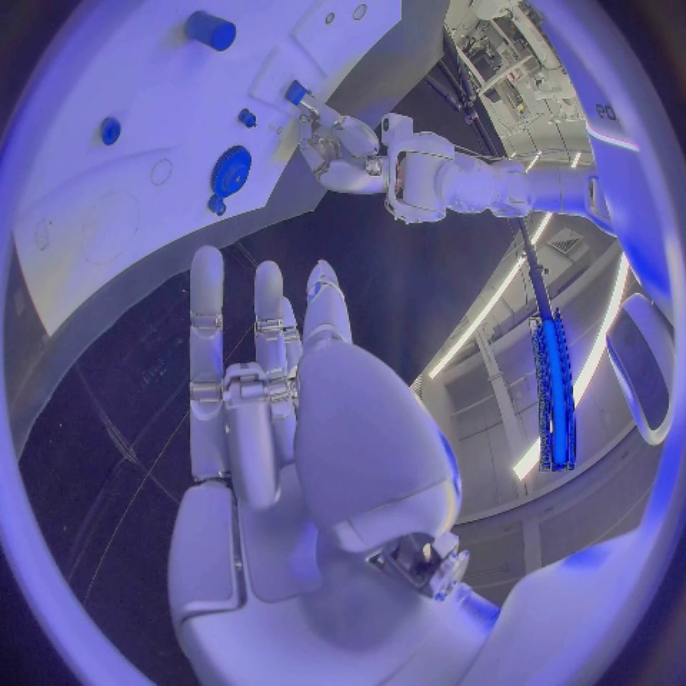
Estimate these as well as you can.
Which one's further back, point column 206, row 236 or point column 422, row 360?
point column 422, row 360

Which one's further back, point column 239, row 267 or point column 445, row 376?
point column 445, row 376

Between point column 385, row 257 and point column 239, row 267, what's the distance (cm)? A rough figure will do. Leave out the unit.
75

